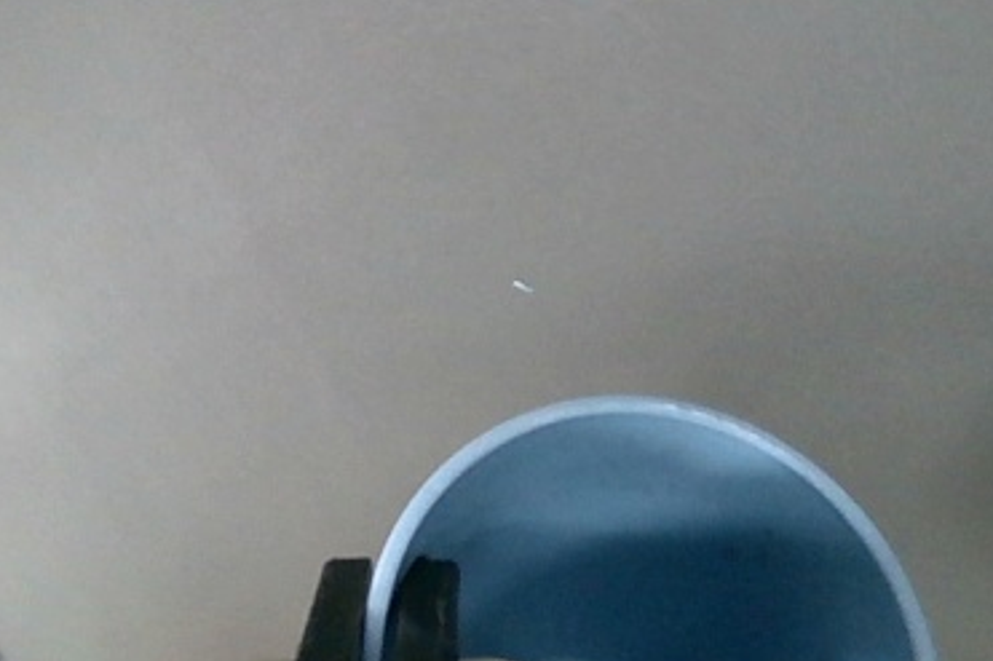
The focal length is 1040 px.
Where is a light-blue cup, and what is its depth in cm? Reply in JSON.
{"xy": [643, 544], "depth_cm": 19.7}
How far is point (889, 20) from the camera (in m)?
0.268
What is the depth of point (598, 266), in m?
0.360
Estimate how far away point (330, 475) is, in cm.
51.6
